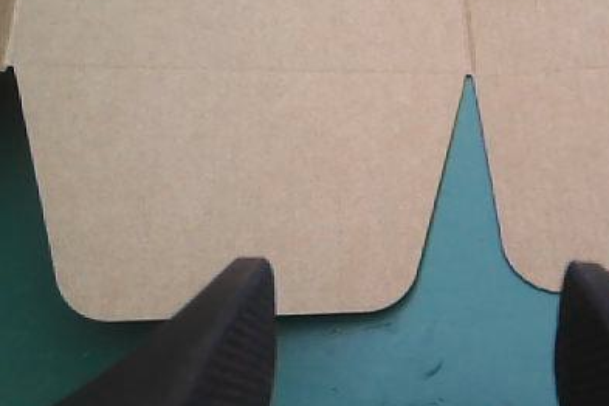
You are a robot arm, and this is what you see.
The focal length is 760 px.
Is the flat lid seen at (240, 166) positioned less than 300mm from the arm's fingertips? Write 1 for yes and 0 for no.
1
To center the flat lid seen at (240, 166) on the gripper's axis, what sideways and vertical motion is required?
left by 66mm; down by 49mm
